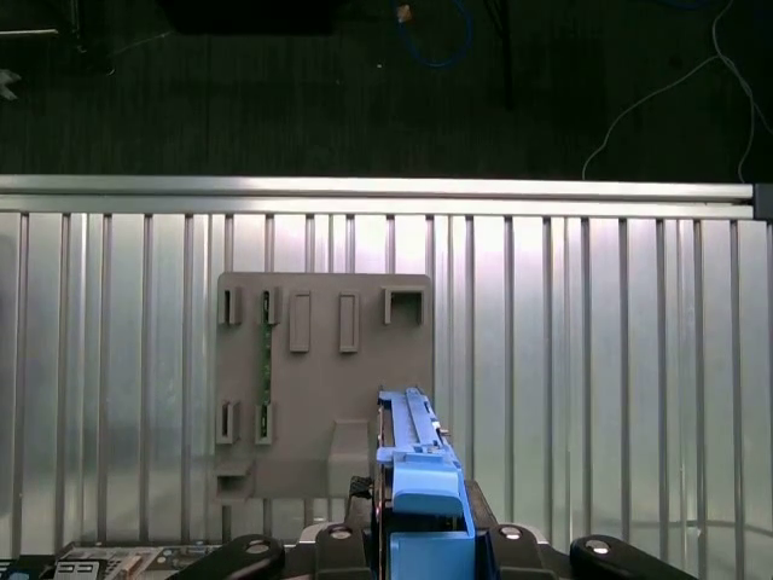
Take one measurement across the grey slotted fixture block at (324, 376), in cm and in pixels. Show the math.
Physical size ≈ 21.2 cm
Endpoints: (323, 495), (325, 274)
Apparent size = √((325 - 323)² + (495 - 274)²) = 221 px
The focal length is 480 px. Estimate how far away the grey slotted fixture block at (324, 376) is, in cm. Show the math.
Distance = focal length × physical size / apparent size = 480 × 21.2 / 221 = 46.0 cm
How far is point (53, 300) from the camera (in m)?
0.46
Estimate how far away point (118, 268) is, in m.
0.46
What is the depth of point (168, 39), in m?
1.27
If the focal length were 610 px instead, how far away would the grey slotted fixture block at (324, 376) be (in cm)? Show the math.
Distance = focal length × physical size / apparent size = 610 × 21.2 / 221 = 58.5 cm
